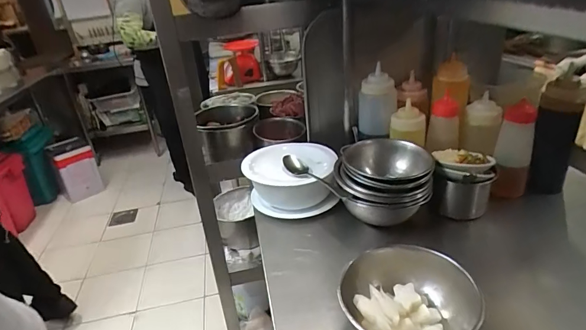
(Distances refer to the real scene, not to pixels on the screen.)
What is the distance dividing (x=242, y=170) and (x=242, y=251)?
0.486m

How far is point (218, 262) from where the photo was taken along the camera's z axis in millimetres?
1020

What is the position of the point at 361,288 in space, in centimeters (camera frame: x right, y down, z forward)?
(9.4, 17.0, 52.2)

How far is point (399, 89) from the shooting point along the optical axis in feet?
2.731

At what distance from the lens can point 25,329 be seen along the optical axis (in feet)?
0.837

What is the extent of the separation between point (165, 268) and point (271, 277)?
1565 millimetres

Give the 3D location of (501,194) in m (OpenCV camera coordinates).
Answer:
(0.415, 0.058, 0.753)

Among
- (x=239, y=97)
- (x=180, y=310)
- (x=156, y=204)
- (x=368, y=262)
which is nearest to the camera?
(x=368, y=262)

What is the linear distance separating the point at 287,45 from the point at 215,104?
44.90 inches

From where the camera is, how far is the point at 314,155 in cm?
84.0

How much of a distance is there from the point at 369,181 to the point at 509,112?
1.043ft

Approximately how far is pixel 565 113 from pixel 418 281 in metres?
0.440

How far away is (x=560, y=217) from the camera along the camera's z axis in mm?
700

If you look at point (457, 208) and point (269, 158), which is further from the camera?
point (269, 158)

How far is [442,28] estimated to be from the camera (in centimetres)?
80.1

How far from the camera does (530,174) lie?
2.456 ft

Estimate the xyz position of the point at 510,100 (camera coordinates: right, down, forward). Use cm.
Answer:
(43.9, -13.1, 76.6)

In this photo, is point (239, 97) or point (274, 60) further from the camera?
point (274, 60)

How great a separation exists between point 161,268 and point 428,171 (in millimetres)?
1775

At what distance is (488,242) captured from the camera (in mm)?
752

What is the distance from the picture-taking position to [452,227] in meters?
0.716

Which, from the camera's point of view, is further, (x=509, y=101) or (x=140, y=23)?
(x=140, y=23)

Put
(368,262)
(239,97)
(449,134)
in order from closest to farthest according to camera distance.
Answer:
(368,262), (449,134), (239,97)
